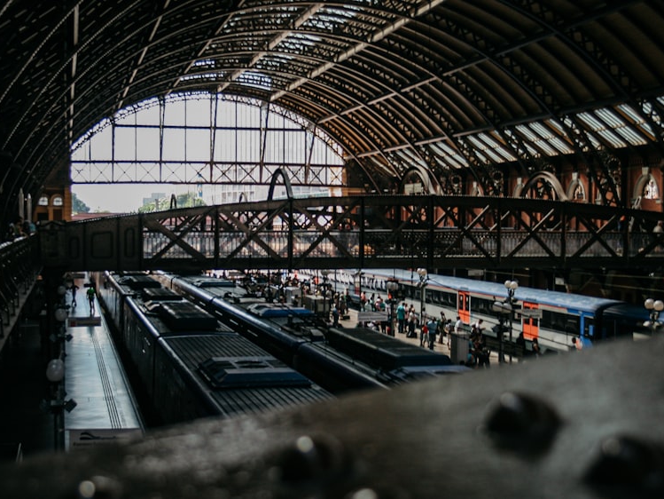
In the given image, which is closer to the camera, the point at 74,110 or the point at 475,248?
the point at 475,248

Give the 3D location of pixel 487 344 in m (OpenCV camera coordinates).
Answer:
(5.47, 3.33, 28.30)

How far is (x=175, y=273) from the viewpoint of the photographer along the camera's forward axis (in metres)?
44.8

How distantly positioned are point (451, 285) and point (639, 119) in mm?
10934

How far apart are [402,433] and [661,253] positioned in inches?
1178

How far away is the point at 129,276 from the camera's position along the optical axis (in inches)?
1475

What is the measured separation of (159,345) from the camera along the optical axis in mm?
16878

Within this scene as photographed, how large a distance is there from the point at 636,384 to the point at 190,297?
104 feet

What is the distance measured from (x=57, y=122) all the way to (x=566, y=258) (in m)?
17.5

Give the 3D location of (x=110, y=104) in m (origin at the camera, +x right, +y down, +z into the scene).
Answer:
(-13.21, -8.65, 48.71)

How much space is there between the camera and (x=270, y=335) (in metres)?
18.9

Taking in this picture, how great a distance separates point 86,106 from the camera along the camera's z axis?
37.2m

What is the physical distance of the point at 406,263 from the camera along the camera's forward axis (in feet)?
85.3

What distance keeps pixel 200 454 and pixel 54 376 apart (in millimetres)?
14726

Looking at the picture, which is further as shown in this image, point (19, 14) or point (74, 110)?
point (74, 110)

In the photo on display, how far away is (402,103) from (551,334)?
80.8ft

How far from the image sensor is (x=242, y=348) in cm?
1516

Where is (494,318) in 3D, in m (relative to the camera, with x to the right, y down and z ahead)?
(5.91, 2.50, 29.22)

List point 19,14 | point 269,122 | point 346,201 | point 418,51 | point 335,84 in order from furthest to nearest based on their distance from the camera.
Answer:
point 269,122, point 335,84, point 418,51, point 346,201, point 19,14

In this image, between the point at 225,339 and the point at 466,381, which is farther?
the point at 225,339

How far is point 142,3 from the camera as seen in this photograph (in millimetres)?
23436

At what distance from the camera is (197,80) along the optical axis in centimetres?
5670

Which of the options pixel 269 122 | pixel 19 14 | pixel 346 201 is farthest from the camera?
pixel 269 122
